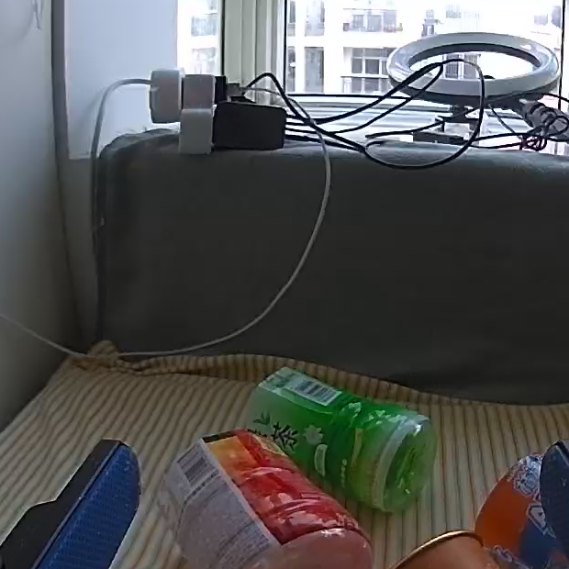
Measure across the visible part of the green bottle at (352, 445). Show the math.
Physical span: about 12.6 cm
Opposite edges: (249, 409), (430, 473)
Apparent span = sqrt((430 - 249)^2 + (473 - 409)^2) = 192 px
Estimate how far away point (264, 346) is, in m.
0.511
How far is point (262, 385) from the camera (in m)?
0.374
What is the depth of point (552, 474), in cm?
10.4
